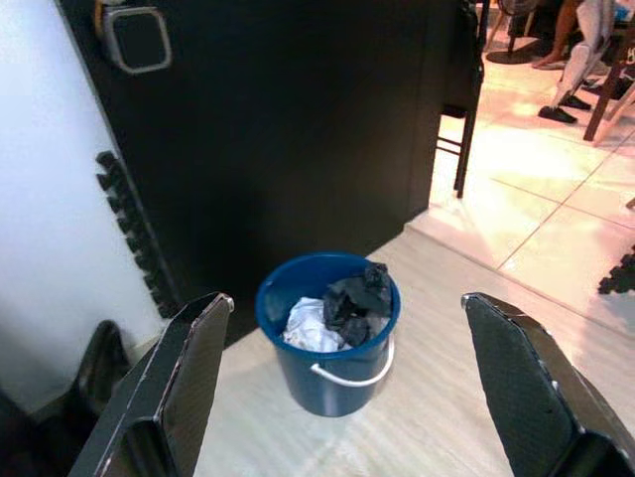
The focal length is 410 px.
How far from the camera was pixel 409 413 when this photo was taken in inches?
37.30

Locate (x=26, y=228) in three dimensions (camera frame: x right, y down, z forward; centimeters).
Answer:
(-55.6, -1.9, 76.9)

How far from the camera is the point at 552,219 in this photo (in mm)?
1489

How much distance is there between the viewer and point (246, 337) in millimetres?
1142

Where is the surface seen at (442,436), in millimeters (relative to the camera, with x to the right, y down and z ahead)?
(273, 442, 902)

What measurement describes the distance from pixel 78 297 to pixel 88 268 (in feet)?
0.245

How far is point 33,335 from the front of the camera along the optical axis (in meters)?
0.874

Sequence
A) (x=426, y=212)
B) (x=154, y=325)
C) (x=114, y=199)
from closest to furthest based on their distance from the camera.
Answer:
(x=114, y=199)
(x=154, y=325)
(x=426, y=212)

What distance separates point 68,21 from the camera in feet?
1.837

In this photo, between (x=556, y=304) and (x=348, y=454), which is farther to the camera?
(x=556, y=304)

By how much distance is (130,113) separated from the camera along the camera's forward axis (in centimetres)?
65.4

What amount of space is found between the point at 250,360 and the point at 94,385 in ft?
1.274

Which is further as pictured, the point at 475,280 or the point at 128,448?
the point at 475,280

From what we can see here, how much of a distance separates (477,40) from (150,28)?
994mm

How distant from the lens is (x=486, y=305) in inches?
3.94

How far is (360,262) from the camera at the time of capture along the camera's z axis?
95.0 cm

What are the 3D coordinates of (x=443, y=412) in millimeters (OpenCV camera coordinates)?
(288, 408, 946)

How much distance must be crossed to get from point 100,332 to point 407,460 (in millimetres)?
712

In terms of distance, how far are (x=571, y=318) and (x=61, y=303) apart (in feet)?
4.265

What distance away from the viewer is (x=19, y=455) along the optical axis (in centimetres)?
75.5

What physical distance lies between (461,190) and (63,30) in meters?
1.351

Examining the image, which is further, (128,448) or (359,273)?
(359,273)

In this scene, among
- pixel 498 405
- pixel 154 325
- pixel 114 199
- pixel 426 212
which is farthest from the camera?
pixel 426 212
